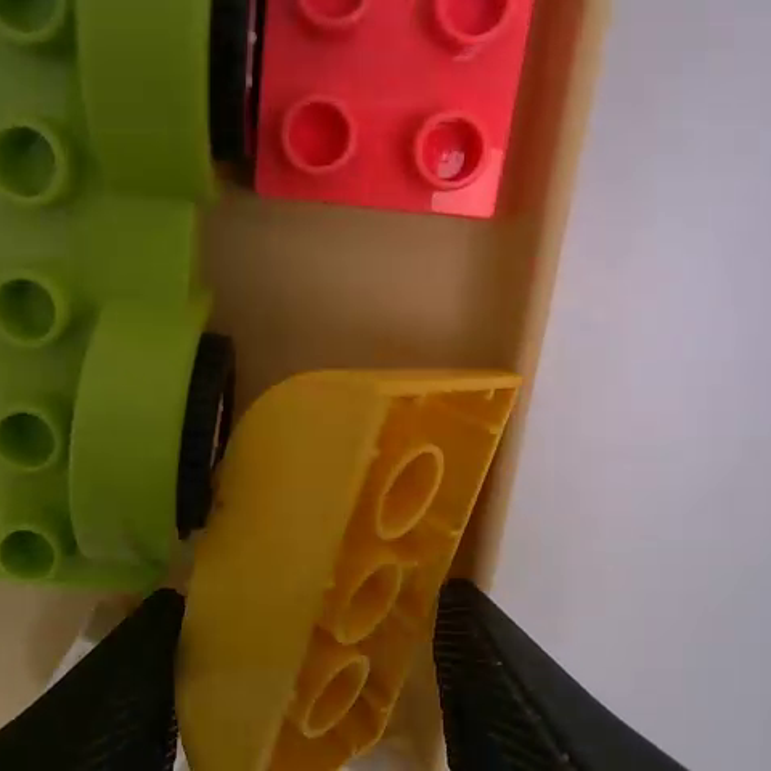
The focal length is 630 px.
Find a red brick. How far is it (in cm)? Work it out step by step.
Pixel: (394, 97)
Endpoints: (261, 93), (513, 110)
Apparent span = √((513 − 261)² + (110 − 93)²) = 253 px
Actual span ≈ 3.0 cm
Distance = focal length × actual span / apparent span = 630 × 3.0 / 253 = 7.5 cm
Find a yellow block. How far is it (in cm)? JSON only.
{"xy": [297, 548], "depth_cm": 6.7}
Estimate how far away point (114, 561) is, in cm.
8.0
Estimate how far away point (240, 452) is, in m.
0.074
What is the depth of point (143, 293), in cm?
7.3
